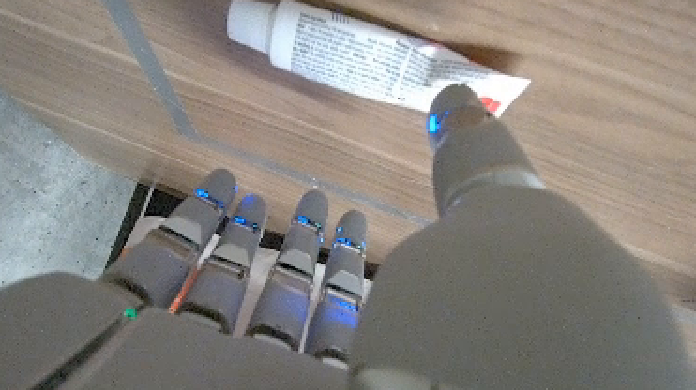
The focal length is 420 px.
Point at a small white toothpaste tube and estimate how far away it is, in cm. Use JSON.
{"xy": [363, 57], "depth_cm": 16.2}
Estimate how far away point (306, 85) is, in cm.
22.5
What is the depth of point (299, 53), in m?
0.165
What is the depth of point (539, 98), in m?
0.174
